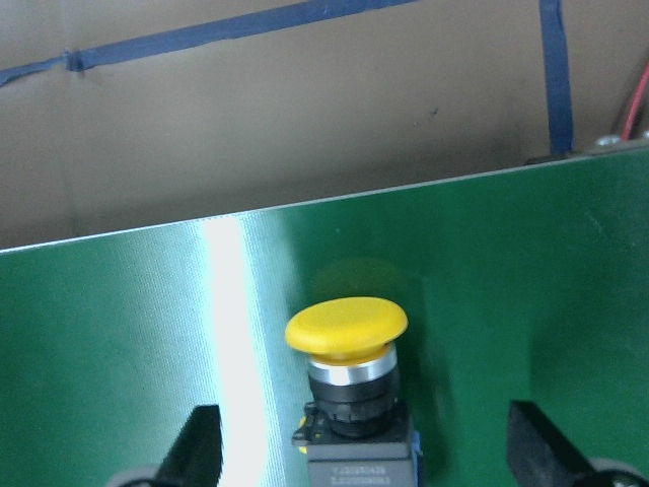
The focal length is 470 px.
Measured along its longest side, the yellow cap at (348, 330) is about thirty-nine millimetres.
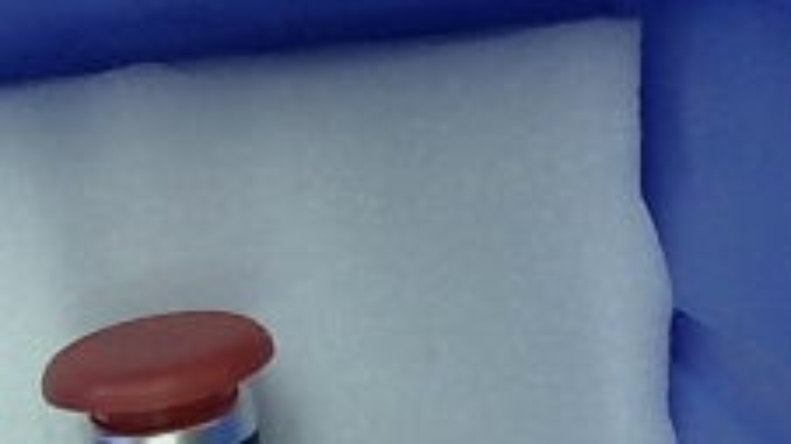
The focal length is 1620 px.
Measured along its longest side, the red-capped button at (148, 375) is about thirty-six millimetres.
